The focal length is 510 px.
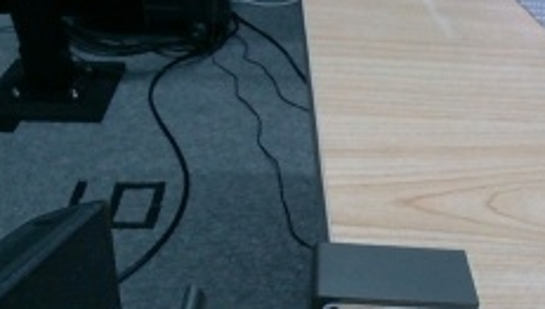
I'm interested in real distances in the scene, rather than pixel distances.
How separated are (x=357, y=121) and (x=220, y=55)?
4.765 feet

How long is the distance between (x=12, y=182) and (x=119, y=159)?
0.215 metres

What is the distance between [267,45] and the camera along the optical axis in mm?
1702

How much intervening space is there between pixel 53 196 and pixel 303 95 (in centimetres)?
69.3

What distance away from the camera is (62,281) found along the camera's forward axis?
7.6 cm

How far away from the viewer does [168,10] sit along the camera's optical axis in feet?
5.255

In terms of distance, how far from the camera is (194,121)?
1.328 m

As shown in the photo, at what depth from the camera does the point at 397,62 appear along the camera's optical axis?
10.20 inches

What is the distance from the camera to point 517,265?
14.8cm

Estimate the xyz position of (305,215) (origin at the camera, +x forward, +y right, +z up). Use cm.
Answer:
(105.0, 7.0, -12.7)

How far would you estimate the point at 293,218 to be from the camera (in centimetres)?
104.5

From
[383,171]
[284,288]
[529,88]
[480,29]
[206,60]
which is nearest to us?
[383,171]

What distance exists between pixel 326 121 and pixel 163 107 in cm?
120.2

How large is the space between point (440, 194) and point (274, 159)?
1.029 metres

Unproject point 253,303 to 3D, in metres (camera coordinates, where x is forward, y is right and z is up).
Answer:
(0.868, -0.032, -0.256)

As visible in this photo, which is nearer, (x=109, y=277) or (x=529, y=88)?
(x=109, y=277)

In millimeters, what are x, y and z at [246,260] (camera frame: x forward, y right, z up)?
(949, -47, -198)

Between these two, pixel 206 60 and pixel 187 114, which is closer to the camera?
pixel 187 114

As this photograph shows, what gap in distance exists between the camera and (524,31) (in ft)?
0.987

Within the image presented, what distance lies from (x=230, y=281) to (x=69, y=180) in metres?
0.449

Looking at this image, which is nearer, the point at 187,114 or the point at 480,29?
the point at 480,29

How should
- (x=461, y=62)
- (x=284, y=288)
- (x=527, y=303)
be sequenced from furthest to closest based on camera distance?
(x=284, y=288), (x=461, y=62), (x=527, y=303)

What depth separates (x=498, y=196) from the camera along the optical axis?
17.5 cm
